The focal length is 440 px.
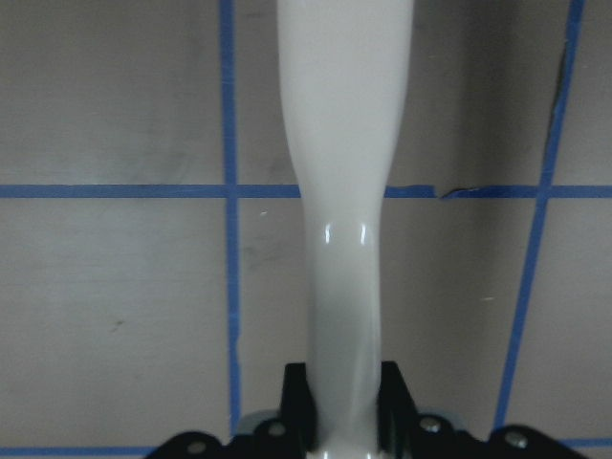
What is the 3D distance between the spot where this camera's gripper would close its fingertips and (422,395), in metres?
0.26

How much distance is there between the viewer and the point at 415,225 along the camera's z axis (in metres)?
0.34

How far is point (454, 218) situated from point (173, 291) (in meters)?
0.23

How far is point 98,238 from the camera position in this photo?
0.34 meters

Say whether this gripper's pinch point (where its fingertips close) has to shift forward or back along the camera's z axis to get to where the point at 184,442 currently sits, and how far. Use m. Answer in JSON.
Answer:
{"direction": "back", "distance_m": 0.056}

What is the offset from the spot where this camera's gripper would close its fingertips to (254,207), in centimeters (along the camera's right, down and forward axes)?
(-5.4, -7.4, 17.3)

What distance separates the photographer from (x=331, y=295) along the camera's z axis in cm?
14.4

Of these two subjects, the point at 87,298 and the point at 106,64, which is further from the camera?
the point at 87,298

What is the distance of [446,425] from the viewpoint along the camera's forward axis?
113 millimetres

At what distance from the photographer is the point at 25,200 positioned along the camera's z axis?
0.32 meters

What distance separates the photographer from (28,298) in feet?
1.14

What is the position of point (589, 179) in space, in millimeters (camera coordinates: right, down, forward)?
(211, -36, 334)

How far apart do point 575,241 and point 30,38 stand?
1.388ft

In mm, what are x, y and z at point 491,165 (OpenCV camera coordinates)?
(134, -45, 329)

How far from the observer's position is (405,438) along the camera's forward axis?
0.378 feet

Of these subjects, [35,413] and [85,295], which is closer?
[85,295]

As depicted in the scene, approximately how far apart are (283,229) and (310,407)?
21.0 cm

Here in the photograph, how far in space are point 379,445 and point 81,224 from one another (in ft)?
0.92

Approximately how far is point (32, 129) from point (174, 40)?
0.12 m

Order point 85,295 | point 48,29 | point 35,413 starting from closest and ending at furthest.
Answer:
point 48,29, point 85,295, point 35,413

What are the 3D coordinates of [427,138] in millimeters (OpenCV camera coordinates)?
(84, -64, 321)

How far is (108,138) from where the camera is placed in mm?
313

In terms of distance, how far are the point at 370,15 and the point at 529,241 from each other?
0.881 ft

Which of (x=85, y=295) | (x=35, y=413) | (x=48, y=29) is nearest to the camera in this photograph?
(x=48, y=29)

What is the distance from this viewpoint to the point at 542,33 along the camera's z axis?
0.30 meters

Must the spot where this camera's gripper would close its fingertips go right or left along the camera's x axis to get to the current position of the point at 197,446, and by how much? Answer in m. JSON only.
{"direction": "left", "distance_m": 0.038}
